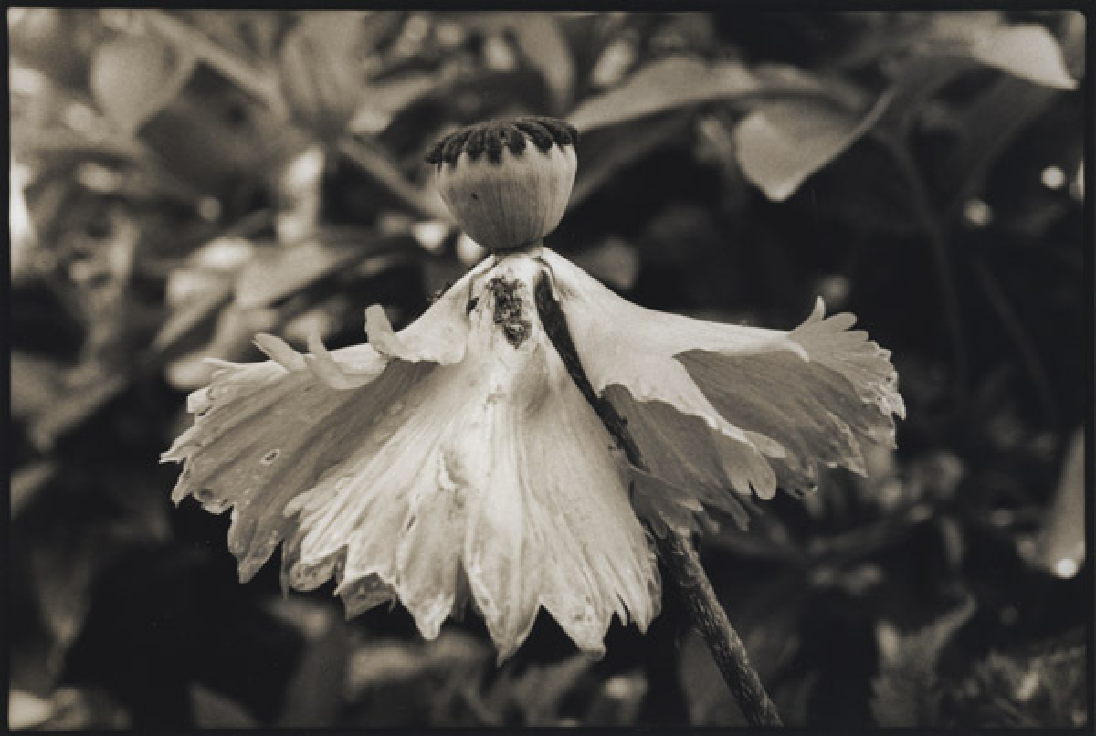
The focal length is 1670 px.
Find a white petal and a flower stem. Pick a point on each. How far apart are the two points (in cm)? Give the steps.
White petal: at (490, 495), depth ≈ 19.8 cm
Flower stem: at (671, 541), depth ≈ 20.6 cm
Difference across the image ≈ 2.3 cm
Depth difference = 20.6 − 19.8 = 0.8 cm
Distance = √(difference across the image² + depth difference²) = √(2.3² + 0.8²) = 2.4 cm
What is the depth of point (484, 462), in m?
0.20
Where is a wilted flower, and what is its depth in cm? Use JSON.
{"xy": [521, 446], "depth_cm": 20.6}
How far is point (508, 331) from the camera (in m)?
0.21
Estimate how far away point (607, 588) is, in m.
0.20
